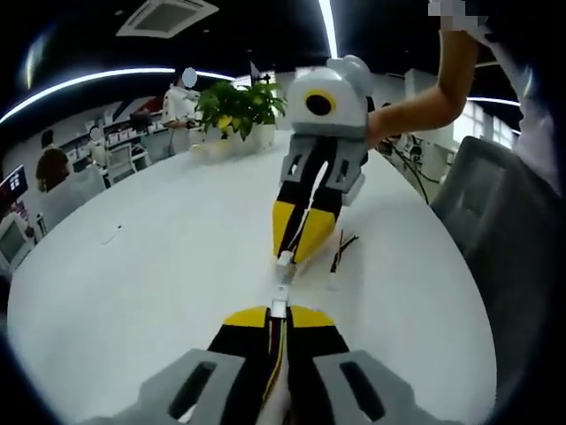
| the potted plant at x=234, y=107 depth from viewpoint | 56.7 cm |
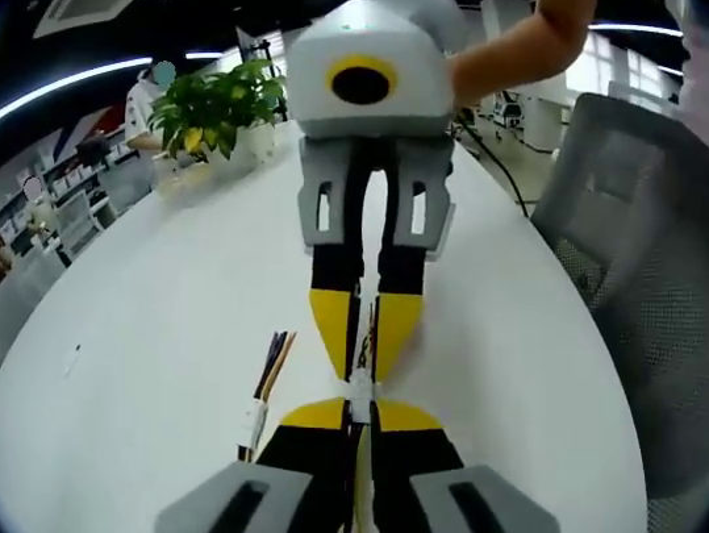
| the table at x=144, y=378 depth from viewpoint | 18.9 cm |
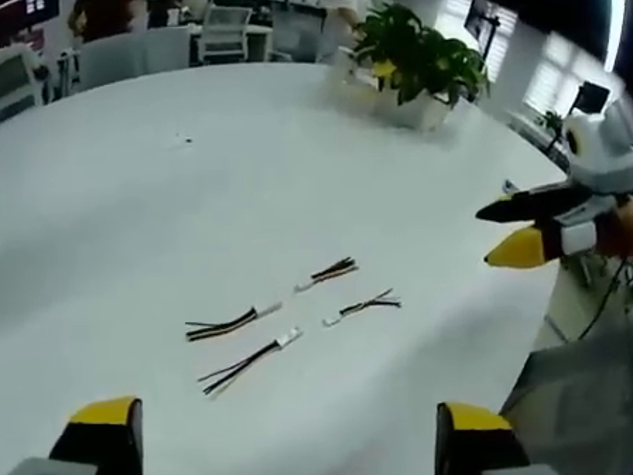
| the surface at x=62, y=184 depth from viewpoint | 33.7 cm |
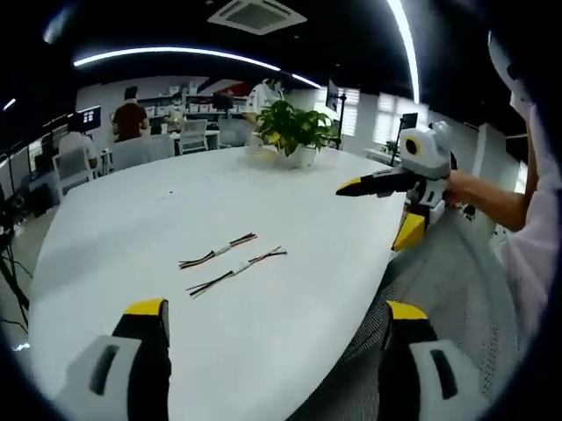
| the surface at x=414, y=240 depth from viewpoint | 15.9 cm |
